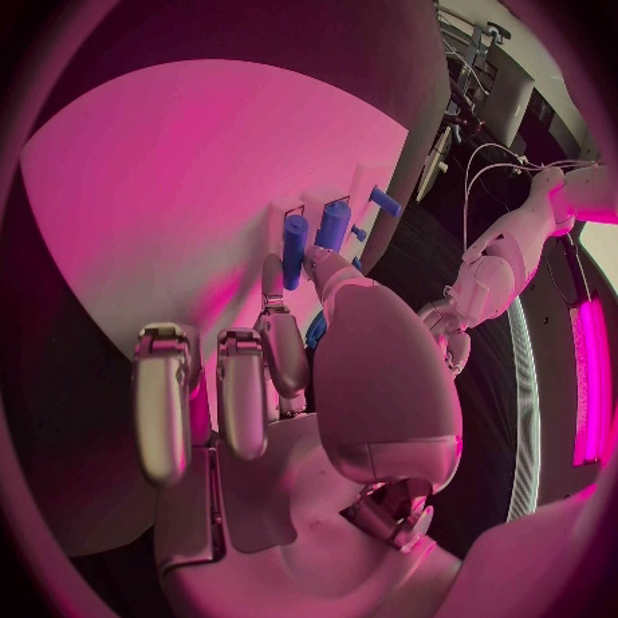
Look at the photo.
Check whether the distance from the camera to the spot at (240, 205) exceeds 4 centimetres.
yes
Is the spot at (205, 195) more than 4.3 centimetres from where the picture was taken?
yes
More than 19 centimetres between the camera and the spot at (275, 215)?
no
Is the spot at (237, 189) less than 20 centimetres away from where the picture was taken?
yes
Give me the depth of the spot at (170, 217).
approximately 6.3 centimetres
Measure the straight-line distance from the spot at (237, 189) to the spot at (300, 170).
approximately 5.0 centimetres
